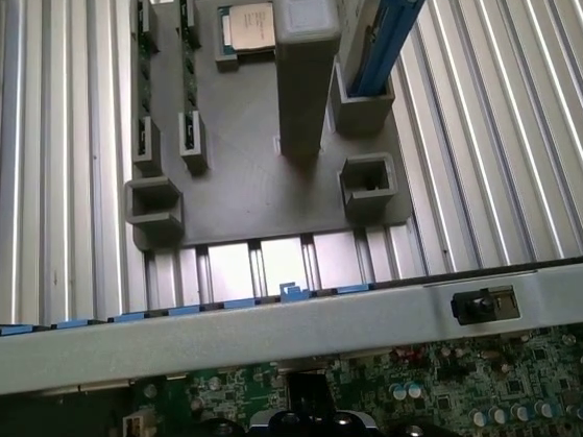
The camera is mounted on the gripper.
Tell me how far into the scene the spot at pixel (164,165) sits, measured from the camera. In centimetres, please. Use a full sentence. The spot at pixel (164,165) is at a depth of 31.6 centimetres.
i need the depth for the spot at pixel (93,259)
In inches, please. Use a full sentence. The spot at pixel (93,259) is at a depth of 11.9 inches.
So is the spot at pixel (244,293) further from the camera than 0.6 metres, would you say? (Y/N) N.
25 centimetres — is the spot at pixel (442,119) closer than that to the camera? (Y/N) N.
